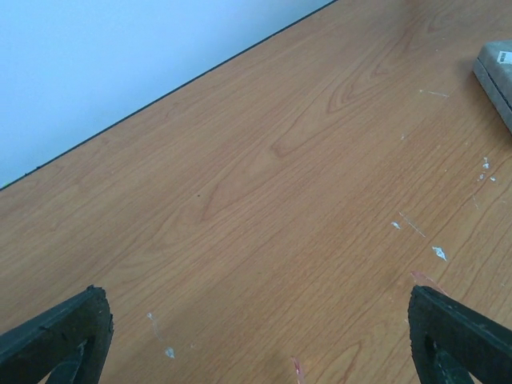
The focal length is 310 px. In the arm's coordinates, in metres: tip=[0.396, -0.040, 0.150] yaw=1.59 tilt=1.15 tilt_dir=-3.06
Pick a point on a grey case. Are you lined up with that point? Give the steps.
Grey case: at (493, 64)
Spot straight below the gripper: below the picture
Offset right in the picture ~ 0.249 m
Offset up in the picture ~ 0.296 m
Picture right, in the arm's axes = (cos(yaw), sin(yaw)) = (cos(1.59), sin(1.59)) = (-0.019, 1.000)
Picture up, in the arm's axes = (-sin(yaw), cos(yaw)) = (-1.000, -0.019)
Move = offset right * picture right + offset up * picture up = 0.249 * (-0.019, 1.000) + 0.296 * (-1.000, -0.019) = (-0.301, 0.243) m
Goal = tip + move = (0.396, -0.040) + (-0.301, 0.243) = (0.095, 0.203) m
Length of the move = sqrt((-0.301)**2 + 0.243**2) = 0.387 m
Lined up (within 0.02 m)? 0.387 >= 0.02, so no
